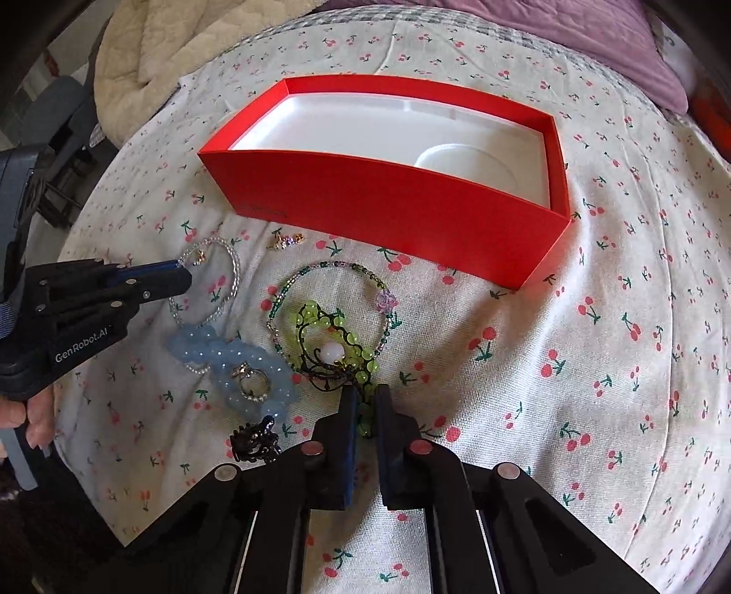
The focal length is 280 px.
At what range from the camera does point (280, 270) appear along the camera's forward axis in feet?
0.49

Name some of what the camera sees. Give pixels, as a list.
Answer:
- ring (254, 384)
- blue bead bracelet (228, 357)
- cream blanket (151, 55)
- purple pillow (594, 41)
- thin green bead bracelet (329, 267)

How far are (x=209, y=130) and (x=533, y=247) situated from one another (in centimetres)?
30.4

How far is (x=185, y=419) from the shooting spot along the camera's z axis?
0.13m

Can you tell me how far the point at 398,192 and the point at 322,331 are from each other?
0.241ft

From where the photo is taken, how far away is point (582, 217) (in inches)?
5.24

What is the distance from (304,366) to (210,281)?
85 millimetres

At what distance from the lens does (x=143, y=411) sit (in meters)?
0.13

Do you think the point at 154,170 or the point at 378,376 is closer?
the point at 378,376

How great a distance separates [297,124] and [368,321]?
131 millimetres

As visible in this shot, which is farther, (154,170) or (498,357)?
(154,170)

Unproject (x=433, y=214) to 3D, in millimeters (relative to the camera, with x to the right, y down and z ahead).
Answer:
(27, -44, 106)

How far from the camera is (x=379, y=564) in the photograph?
3.49 inches

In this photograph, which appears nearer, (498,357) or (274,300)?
(498,357)

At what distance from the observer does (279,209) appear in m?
0.14

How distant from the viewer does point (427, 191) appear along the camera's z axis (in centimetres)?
9.5

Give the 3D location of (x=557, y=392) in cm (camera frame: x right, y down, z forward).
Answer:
(9.3, 3.4, 11.1)

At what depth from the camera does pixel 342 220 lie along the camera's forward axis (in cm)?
13.5
